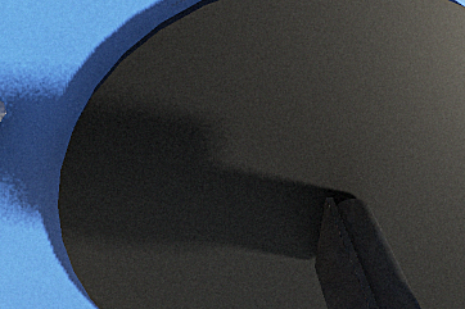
Operator: Robot, is the coaster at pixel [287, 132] under 9 centimeters from your finger tips? Write 1 for yes and 0 for no.
Robot: 1
Operator: Is the spot at pixel [45, 39] located at the right of the gripper, in this picture? Write 1 for yes and 0 for no.
Robot: 0
Operator: Please estimate the fingertips' distance from the spot at pixel [53, 17]. (in cm)
Robot: 4.4
